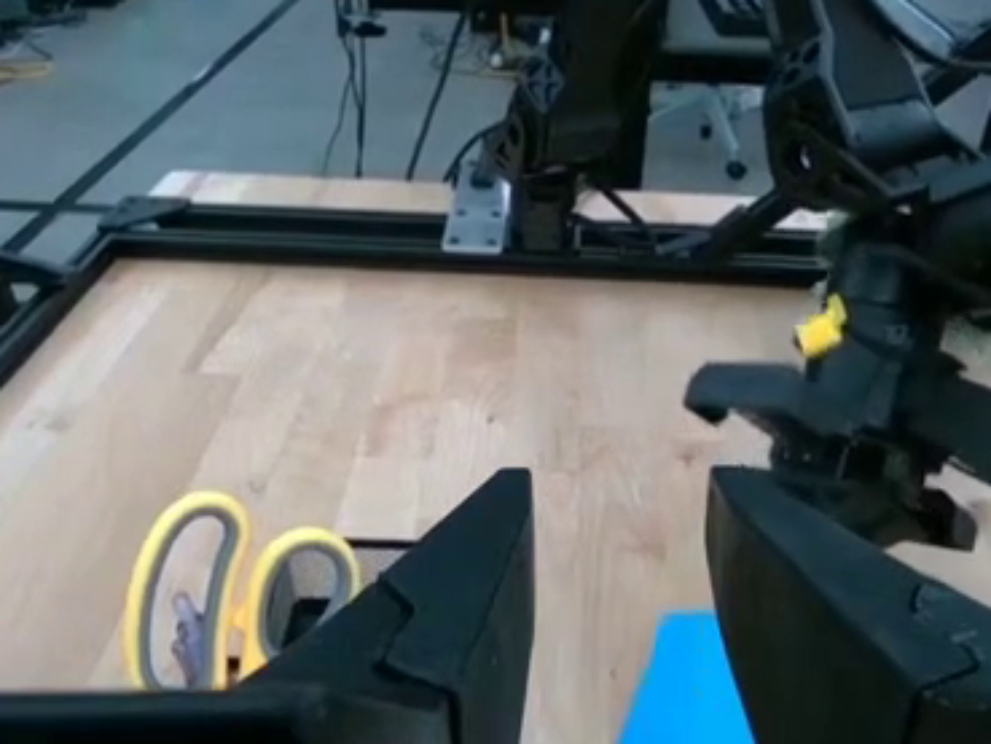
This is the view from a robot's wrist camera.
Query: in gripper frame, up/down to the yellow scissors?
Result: Down by 131 mm
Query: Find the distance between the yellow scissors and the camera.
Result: 287 mm
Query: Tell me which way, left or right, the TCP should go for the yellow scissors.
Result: Left
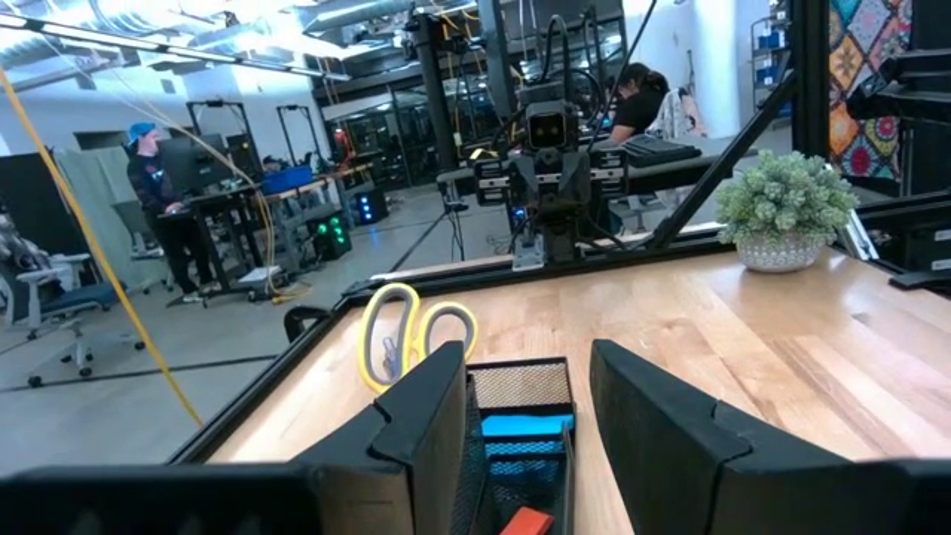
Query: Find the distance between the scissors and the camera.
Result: 302 mm
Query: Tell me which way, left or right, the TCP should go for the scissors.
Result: Left
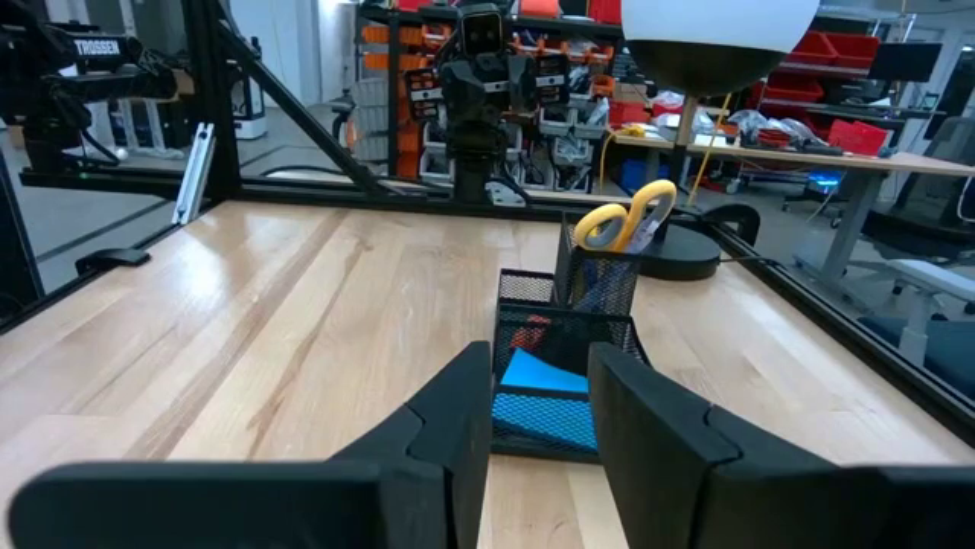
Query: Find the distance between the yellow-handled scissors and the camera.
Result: 368 mm
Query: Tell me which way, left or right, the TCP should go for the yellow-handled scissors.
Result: Right
